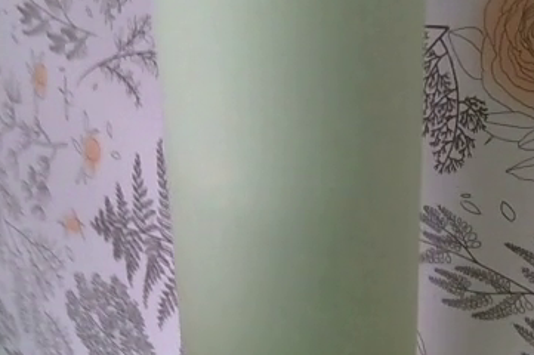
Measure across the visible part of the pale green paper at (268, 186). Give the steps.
True size ≈ 2.6 cm
Edges: (172, 186), (419, 186)
Apparent size = 419 - 172 = 247 px
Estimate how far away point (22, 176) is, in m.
0.323
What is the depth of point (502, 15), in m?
0.148
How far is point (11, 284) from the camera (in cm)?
34.8
